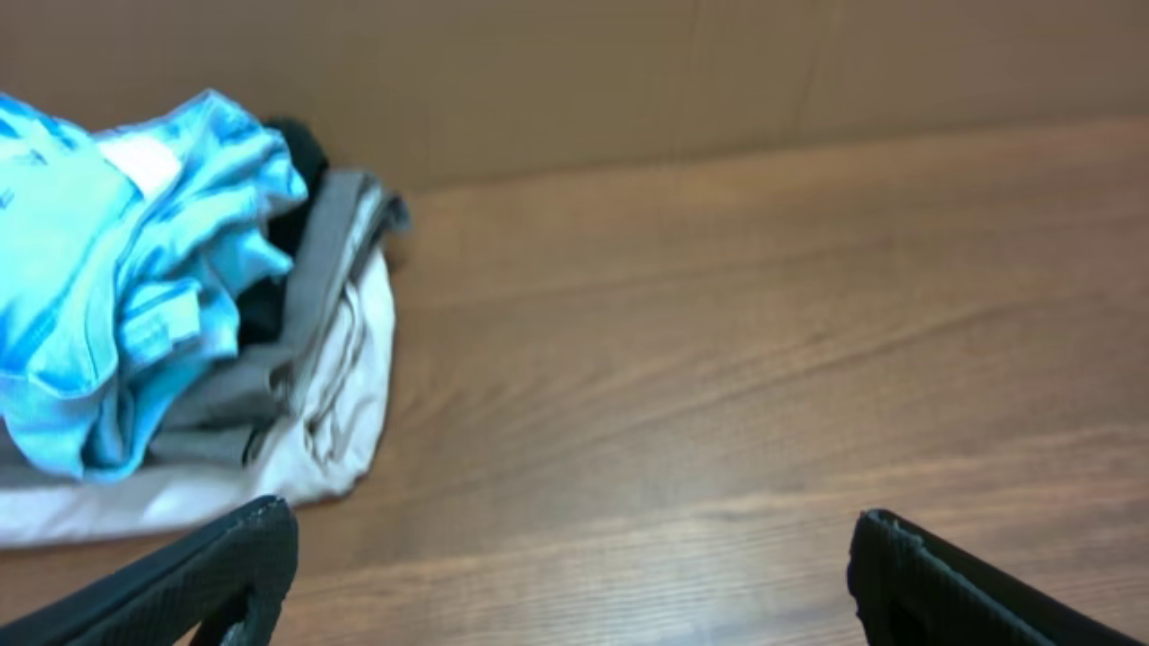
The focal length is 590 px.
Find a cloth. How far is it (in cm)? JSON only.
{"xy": [140, 200], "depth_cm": 29.3}
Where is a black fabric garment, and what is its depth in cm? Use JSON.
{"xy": [261, 302], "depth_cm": 34.7}
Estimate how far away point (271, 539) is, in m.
0.09
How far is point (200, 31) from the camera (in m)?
0.45
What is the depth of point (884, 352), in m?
0.47
